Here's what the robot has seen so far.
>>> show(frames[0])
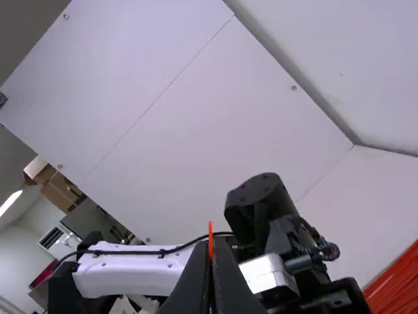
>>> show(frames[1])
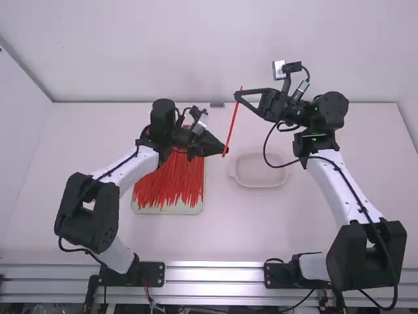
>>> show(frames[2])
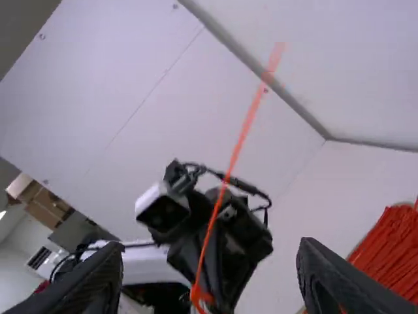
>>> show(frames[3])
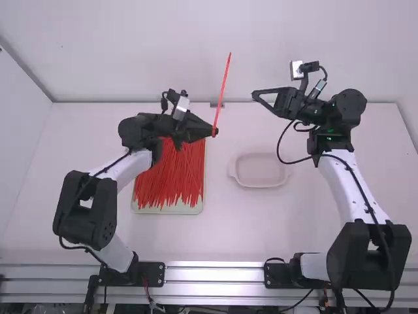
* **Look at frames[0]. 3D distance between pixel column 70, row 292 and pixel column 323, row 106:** 0.87 metres
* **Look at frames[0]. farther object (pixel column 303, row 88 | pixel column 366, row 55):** pixel column 303, row 88
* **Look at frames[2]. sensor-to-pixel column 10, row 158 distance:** 0.85 metres
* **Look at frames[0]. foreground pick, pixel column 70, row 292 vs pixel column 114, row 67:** pixel column 70, row 292
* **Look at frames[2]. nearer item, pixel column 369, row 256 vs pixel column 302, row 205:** pixel column 369, row 256
